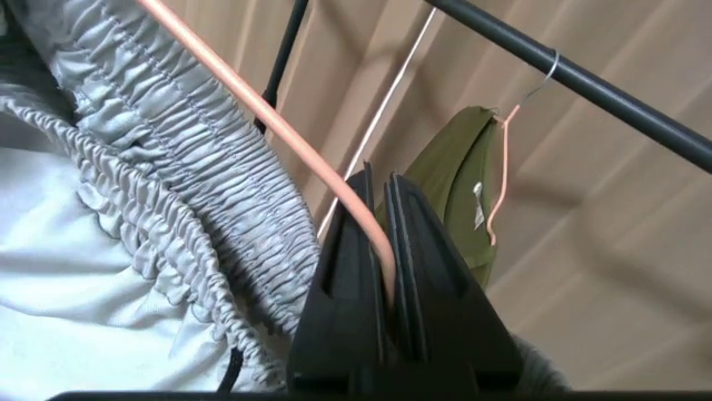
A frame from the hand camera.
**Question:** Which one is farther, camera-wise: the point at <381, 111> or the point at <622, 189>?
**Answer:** The point at <381, 111>, I'd say.

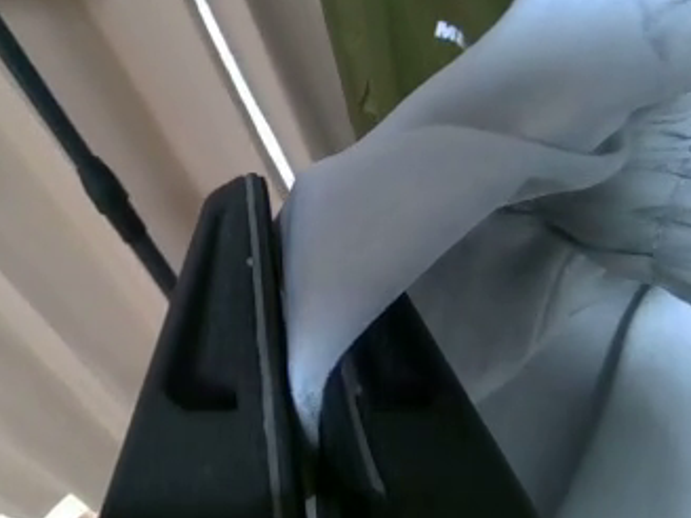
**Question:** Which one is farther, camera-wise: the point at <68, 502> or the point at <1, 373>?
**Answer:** The point at <68, 502>, I'd say.

